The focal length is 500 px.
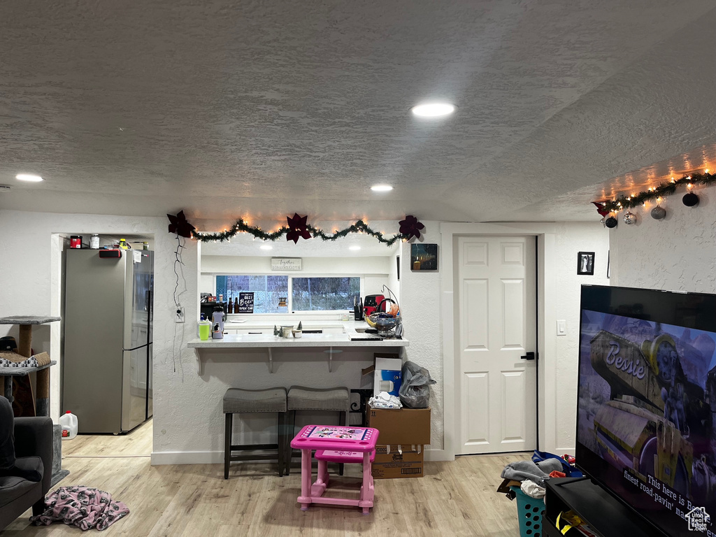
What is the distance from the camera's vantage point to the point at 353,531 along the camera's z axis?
3.11m

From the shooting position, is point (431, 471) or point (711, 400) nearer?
point (711, 400)

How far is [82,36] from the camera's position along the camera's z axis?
119 cm

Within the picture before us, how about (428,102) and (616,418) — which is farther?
(616,418)

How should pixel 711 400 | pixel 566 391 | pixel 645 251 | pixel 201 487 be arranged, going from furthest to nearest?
pixel 566 391
pixel 201 487
pixel 645 251
pixel 711 400

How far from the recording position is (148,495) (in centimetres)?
358

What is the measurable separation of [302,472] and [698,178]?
2.89 metres

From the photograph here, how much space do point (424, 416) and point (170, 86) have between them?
3116 mm

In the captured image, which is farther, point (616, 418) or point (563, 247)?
point (563, 247)

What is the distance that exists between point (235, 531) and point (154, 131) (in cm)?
242

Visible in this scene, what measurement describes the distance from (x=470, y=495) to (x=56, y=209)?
397 cm

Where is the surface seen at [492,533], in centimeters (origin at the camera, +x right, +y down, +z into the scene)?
(83, 163, 307)

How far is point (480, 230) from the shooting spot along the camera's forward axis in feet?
14.2

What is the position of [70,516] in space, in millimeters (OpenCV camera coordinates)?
(-1810, 1559, 3143)

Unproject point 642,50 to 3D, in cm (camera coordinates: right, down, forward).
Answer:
(70, -54, 123)

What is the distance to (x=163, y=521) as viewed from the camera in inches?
126

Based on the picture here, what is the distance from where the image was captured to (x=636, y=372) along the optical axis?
198cm

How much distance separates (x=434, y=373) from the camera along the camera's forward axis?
4305mm

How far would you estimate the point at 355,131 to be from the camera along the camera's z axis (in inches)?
80.3

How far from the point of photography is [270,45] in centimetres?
123

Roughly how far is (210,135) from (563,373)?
3655mm

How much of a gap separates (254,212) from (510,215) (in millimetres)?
2109

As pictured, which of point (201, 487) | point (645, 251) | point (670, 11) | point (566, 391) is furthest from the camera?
point (566, 391)
